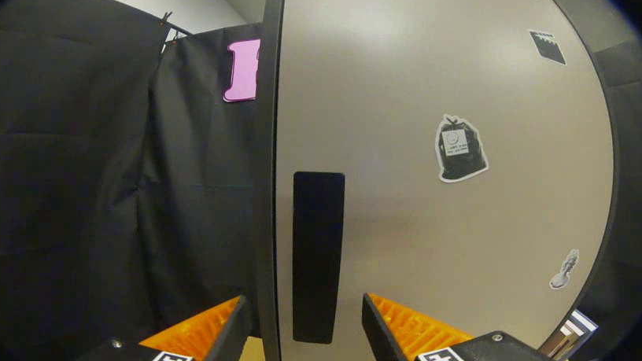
Compute the depth of the point at (429, 133) in camera coordinates.
About 6.4 in.
Checking: how far is the cabinet door at (429, 211) from my camera right now?
About 6.5 in.
Which is the closer of the two, the point at (284, 199) or the point at (206, 221)?
The point at (284, 199).
How far is the point at (342, 23) from me, looking through this camera?
About 6.3 in.
From the camera, how far is the point at (333, 79)?
About 6.5 in.
